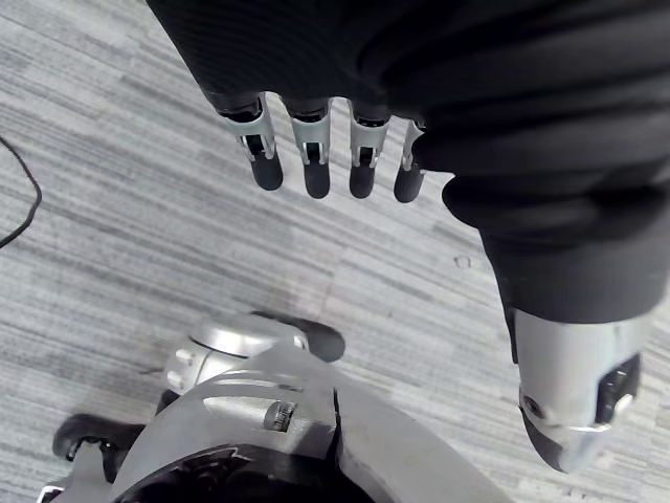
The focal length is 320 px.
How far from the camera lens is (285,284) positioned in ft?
1.83

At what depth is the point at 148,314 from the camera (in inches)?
20.14

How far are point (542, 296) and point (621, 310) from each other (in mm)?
27

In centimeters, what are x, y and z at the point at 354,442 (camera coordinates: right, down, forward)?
(0.3, 7.5, 13.0)

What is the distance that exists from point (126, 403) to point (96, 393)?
46mm

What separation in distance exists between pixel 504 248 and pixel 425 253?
0.56 meters

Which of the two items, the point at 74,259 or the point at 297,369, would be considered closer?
the point at 297,369

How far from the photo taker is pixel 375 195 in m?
0.61

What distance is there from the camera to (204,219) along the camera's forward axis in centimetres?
53.9

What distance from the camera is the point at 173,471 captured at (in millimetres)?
127

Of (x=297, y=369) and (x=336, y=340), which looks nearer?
(x=297, y=369)

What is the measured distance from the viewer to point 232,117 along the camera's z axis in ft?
0.42

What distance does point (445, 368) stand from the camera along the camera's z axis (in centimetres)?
62.4

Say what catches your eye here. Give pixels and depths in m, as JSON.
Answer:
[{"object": "grey striped carpet", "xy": [126, 231], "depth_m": 0.515}]

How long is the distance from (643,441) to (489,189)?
3.475 feet

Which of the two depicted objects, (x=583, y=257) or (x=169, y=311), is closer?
(x=583, y=257)

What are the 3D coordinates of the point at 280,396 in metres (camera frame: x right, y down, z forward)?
(-0.034, 0.070, 0.164)

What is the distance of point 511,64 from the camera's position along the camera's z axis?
1.99 inches
